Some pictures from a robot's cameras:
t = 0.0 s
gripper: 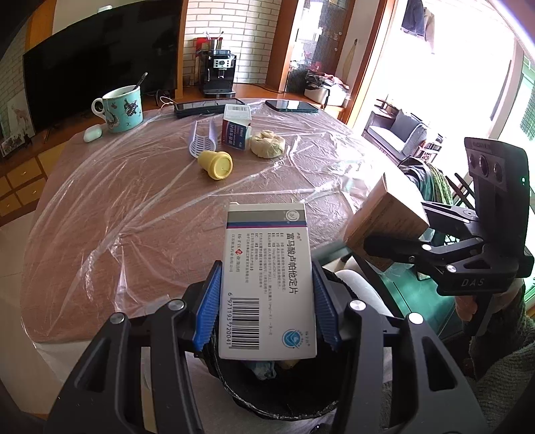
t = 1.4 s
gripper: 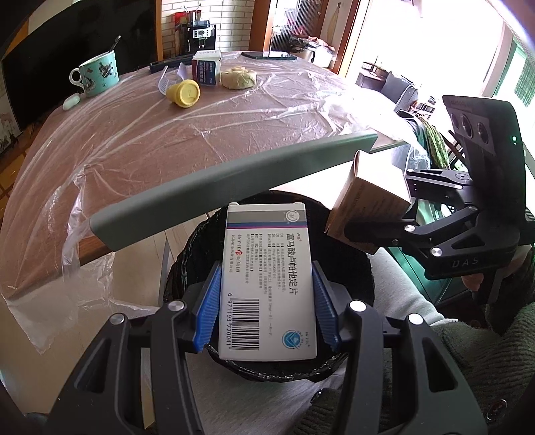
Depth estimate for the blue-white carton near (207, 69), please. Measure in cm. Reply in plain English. The camera sees the blue-white carton near (207, 69) at a depth of 23.9 cm.
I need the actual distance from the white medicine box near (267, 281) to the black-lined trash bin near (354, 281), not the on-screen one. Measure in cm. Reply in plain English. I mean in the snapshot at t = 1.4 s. The black-lined trash bin near (354, 281) lies at a distance from the white medicine box near (267, 281) of about 19.8 cm.
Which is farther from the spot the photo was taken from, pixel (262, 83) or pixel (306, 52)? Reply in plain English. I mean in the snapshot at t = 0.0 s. When pixel (262, 83) and pixel (306, 52) are compared by camera distance, the farther is pixel (262, 83).
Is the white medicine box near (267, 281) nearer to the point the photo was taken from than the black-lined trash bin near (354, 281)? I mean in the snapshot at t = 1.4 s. Yes.
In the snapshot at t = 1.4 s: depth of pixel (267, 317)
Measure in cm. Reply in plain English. The z-distance from the camera to pixel (267, 317) is 9.5 cm.
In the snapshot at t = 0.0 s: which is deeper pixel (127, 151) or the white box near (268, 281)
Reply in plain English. Comparing pixel (127, 151) with the white box near (268, 281), the object at greater depth is pixel (127, 151).
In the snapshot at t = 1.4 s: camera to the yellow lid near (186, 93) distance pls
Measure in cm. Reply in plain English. The estimated depth of the yellow lid near (186, 93) from the camera is 20.0 cm.
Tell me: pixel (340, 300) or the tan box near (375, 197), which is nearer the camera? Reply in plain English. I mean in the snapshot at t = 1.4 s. Of pixel (340, 300) and the tan box near (375, 197), the shallower in depth is pixel (340, 300).
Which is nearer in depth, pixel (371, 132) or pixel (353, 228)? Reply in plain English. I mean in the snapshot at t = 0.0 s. The nearer to the camera, of pixel (371, 132) and pixel (353, 228), is pixel (353, 228).
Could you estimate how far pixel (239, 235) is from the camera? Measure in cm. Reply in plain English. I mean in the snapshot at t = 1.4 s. Seen from the camera, pixel (239, 235) lies at a depth of 11.9 cm.
